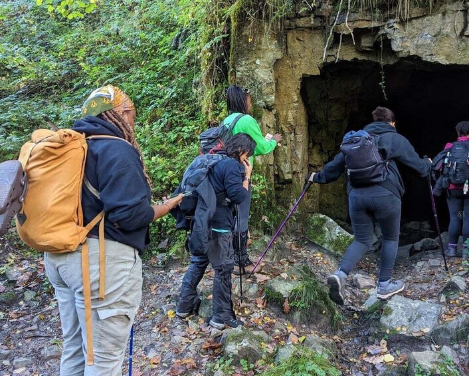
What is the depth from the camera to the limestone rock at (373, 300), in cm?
452.7
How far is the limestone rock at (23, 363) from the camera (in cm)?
364.8
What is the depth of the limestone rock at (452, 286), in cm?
434.4
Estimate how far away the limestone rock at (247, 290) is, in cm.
446.1
